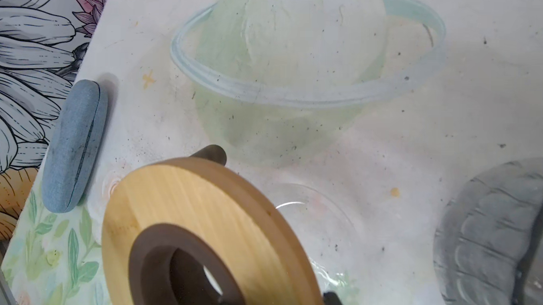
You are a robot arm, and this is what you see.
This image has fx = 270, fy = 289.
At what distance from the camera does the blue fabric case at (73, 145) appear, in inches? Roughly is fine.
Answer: Maybe 13 in.
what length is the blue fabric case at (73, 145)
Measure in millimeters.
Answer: My estimate is 158 mm.
